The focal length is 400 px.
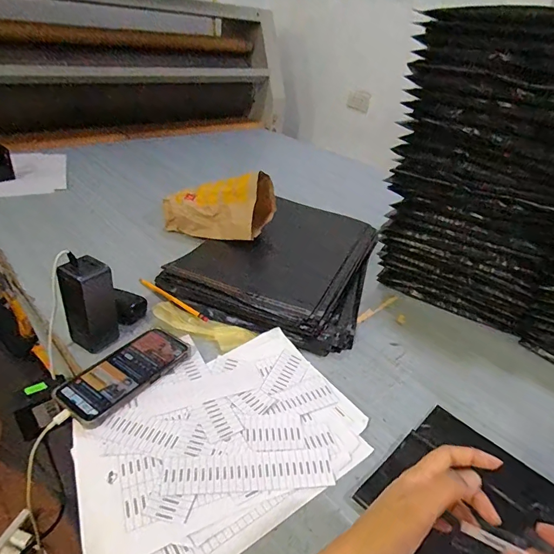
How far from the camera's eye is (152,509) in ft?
1.331

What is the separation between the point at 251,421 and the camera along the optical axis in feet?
1.666

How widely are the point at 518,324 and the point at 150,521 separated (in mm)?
632

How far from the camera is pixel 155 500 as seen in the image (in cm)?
41.2

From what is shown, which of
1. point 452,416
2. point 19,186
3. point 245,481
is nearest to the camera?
point 245,481

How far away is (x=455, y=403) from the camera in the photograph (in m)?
0.563

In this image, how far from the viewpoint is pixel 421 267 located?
74.2 centimetres

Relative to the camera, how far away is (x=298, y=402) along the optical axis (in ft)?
1.775

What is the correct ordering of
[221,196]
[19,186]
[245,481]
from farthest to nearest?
1. [19,186]
2. [221,196]
3. [245,481]

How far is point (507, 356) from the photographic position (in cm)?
66.6

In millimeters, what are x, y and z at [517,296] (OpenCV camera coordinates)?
(401, 33, 668)

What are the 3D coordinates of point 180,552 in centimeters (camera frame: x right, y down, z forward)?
(-9.1, 26.0, 37.8)

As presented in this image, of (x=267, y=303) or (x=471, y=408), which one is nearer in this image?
(x=471, y=408)

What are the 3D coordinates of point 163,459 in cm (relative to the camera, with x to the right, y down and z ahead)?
(-12.8, 20.6, 45.2)

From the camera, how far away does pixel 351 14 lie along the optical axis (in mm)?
1969

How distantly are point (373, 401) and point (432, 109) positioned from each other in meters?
0.441

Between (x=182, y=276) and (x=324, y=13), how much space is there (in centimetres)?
184.1

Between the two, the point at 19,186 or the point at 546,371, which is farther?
the point at 19,186

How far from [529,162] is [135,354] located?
0.621 meters

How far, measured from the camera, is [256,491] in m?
0.433

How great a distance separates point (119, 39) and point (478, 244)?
60.46 inches

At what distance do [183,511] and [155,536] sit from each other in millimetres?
32

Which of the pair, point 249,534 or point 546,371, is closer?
point 249,534
